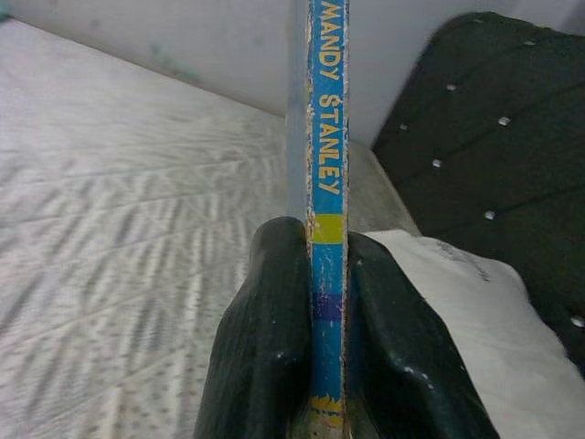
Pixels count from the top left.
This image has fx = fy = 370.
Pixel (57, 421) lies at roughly 14.5 inches from the camera.
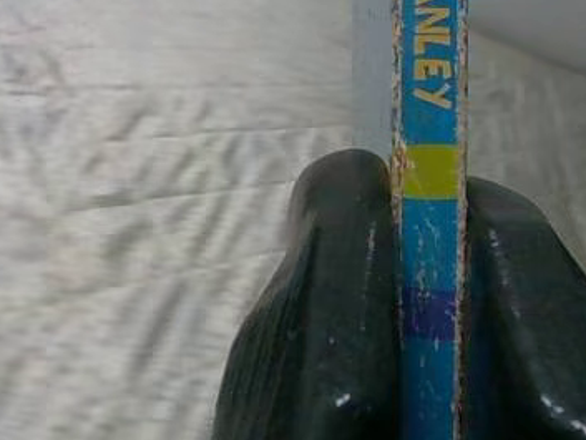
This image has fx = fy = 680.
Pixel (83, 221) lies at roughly 23.9 inches from the camera.
